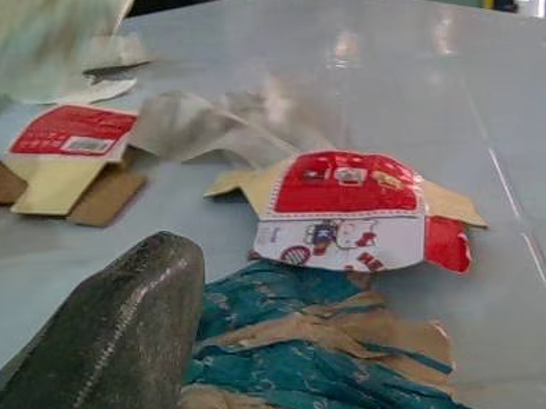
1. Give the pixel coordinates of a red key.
Not in frame
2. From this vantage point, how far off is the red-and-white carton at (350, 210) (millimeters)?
301 millimetres
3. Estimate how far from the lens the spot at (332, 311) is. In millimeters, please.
254 millimetres
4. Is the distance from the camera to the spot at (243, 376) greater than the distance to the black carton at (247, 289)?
No black carton in view
